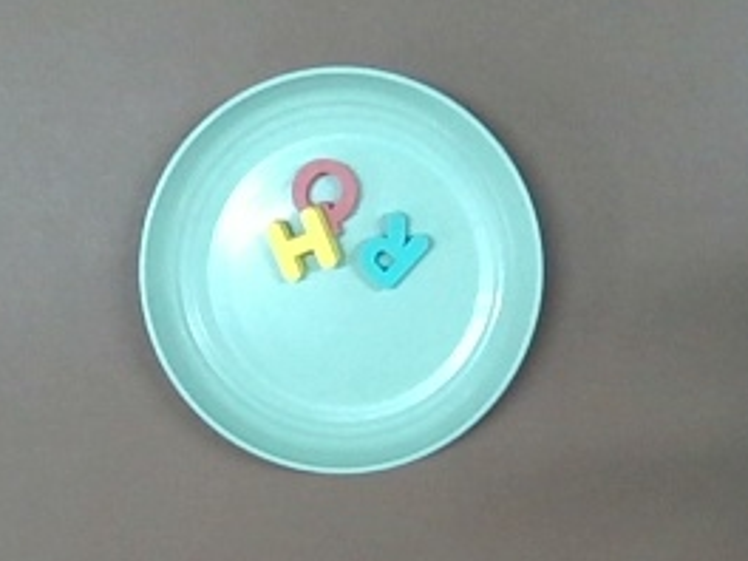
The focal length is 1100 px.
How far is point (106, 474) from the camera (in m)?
0.594
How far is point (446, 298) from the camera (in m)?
0.560
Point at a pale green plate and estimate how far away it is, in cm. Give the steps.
Pixel: (199, 355)
Opposite edges: (140, 270), (545, 270)
Size in pixels = 545 - 140 = 405 px
Real size ≈ 20.1 cm
Depth = focal length * real size / size in pixels = 1100 * 20.1 / 405 = 54.6 cm
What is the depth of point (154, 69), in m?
0.552
